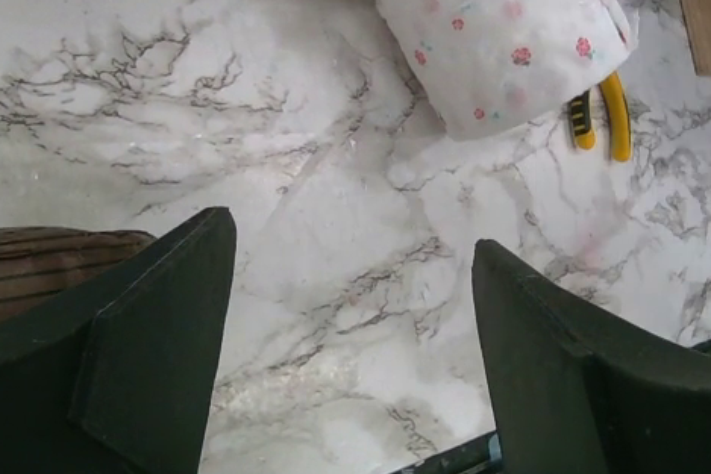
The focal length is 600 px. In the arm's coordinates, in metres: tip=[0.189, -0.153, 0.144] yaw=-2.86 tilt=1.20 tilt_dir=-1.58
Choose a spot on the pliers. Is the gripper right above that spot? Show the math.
Pliers: at (619, 123)
Going straight down, the gripper lands at: (172, 282)
Gap right in the picture ≈ 0.337 m
Gap up in the picture ≈ 0.135 m
Picture right, in the arm's axes = (cos(yaw), sin(yaw)) = (cos(-2.86), sin(-2.86)) = (-0.961, -0.278)
Picture up, in the arm's axes = (-sin(yaw), cos(yaw)) = (0.278, -0.961)
Move = gap right × picture right + gap up × picture up = 0.337 × (-0.961, -0.278) + 0.135 × (0.278, -0.961) = (-0.286, -0.223) m
Goal = tip + move = (0.189, -0.153) + (-0.286, -0.223) = (-0.097, -0.376) m
Distance to move = √((-0.286)² + (-0.223)²) = 0.363 m
Lined up (within 0.02 m)? 0.363 ≥ 0.02, so no
